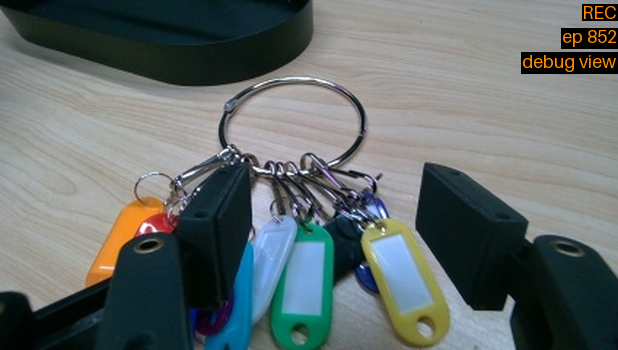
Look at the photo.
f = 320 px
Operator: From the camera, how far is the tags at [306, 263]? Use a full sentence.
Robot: From the lens, the tags at [306, 263] is about 122 millimeters away.
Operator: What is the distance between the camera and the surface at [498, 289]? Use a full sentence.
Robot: The surface at [498, 289] appears at a camera distance of 72 millimeters.
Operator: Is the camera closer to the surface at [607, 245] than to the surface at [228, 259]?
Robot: no
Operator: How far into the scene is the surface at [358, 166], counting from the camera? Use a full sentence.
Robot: In camera coordinates, the surface at [358, 166] has a depth of 164 millimeters.
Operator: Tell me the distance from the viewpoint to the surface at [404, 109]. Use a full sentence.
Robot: From the viewpoint of this photo, the surface at [404, 109] is 194 millimeters away.
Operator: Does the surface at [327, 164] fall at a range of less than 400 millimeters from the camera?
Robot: yes
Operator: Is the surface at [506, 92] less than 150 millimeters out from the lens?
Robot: no
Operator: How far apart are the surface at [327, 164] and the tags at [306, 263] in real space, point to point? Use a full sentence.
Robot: The straight-line distance between the surface at [327, 164] and the tags at [306, 263] is 53 millimeters.
